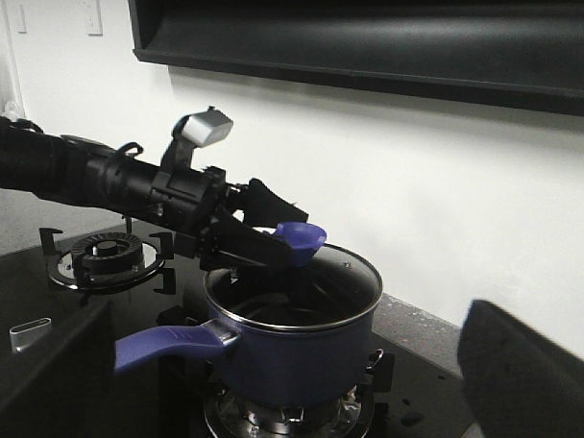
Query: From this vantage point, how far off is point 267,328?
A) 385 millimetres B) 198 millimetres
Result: A
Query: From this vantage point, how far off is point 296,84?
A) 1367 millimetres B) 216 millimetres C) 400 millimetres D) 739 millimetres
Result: D
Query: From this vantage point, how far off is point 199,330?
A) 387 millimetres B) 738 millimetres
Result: A
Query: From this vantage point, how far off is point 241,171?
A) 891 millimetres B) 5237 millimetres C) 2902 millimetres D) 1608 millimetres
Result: A
